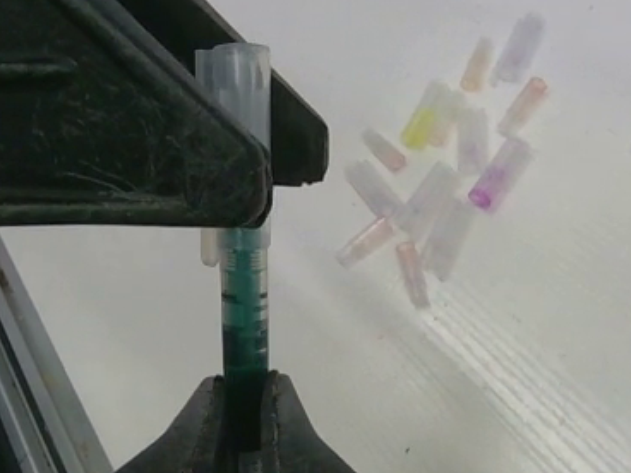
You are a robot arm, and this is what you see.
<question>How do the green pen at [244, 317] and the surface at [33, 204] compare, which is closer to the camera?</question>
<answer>The surface at [33, 204].</answer>
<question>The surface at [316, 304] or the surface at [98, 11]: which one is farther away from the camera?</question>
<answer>Probably the surface at [316, 304].</answer>
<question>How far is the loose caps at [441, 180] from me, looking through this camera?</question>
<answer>About 37.2 cm from the camera.</answer>
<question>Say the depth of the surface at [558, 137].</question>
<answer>35.7 cm, roughly.</answer>
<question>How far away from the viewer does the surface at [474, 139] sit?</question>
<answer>Depth: 37.7 cm.</answer>
